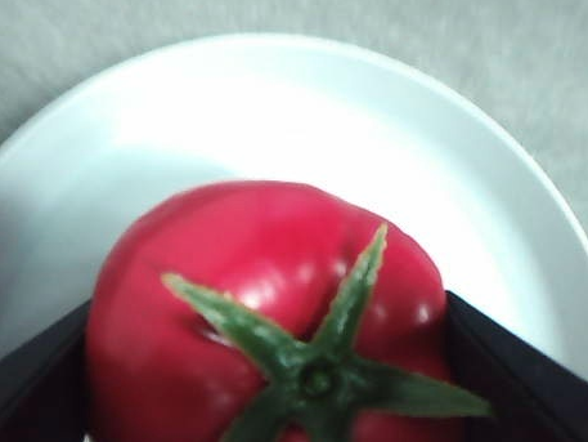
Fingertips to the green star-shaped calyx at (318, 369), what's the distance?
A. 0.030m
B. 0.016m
A. 0.030m

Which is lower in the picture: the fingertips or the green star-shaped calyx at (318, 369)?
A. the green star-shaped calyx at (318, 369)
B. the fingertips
A. the green star-shaped calyx at (318, 369)

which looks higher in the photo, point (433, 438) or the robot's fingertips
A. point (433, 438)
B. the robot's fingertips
B. the robot's fingertips

